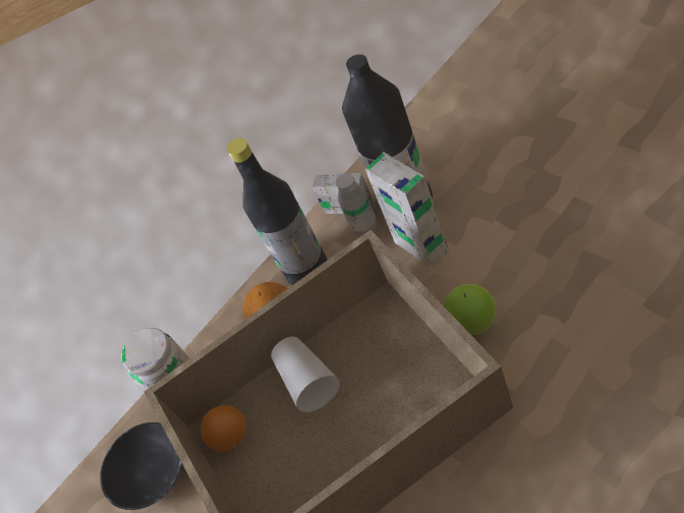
Operator: Give me the depth of the bowl at (139, 467). Report lengths in feet. Roughly is fine.
Robot: 4
Operator: what depth is point (609, 147) at
Report lengths in feet. Roughly is fine.
Robot: 4
Operator: what depth is the cup at (303, 373) at
Report lengths in feet. Roughly is fine.
Robot: 4
Operator: If I'm looking through this camera, how far away is the bottle at (276, 216) in feet? Roughly is fine.
Robot: 4
Operator: I'm wondering how far point (14, 462) is from the bowl at (139, 467). Report lengths in feet. Roughly is fine.
Robot: 5
Operator: From where this photo was taken, how far away is point (14, 462) in feet? Roughly is fine.
Robot: 8
Operator: For this image, determine the depth of point (368, 80). Report lengths in feet. Roughly is fine.
Robot: 4
Operator: Need depth of point (437, 447) from the camera. Report lengths in feet. Roughly is fine.
Robot: 4
